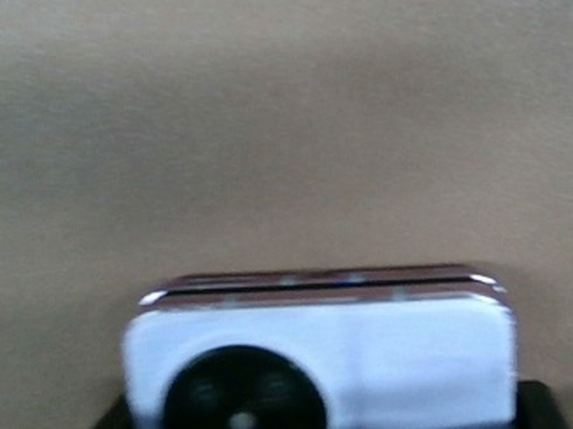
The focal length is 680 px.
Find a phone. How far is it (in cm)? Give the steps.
Position in the image: (326, 412)
Opposite edges: (134, 420), (512, 420)
Size in pixels = 512 - 134 = 378 px
True size ~ 7.3 cm
Depth = focal length * true size / size in pixels = 680 * 7.3 / 378 = 13.1 cm
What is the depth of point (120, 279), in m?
0.142
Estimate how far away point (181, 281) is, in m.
0.139
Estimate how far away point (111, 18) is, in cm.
13.1
